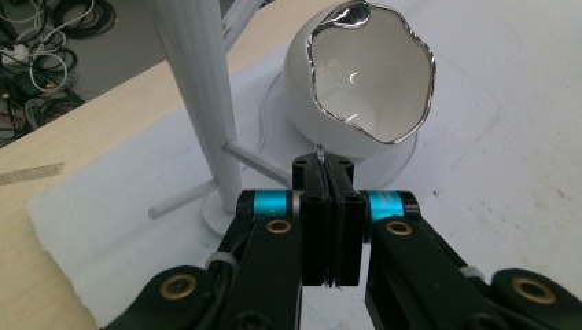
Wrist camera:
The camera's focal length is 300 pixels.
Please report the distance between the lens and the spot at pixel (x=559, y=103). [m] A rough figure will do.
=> 0.38 m
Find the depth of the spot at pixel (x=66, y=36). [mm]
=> 1138 mm
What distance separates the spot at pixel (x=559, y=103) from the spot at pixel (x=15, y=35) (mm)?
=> 1591 mm
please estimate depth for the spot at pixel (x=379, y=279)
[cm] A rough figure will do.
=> 7 cm
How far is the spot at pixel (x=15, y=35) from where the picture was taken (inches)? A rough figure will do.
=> 43 in
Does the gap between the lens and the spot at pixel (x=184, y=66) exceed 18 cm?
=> nope
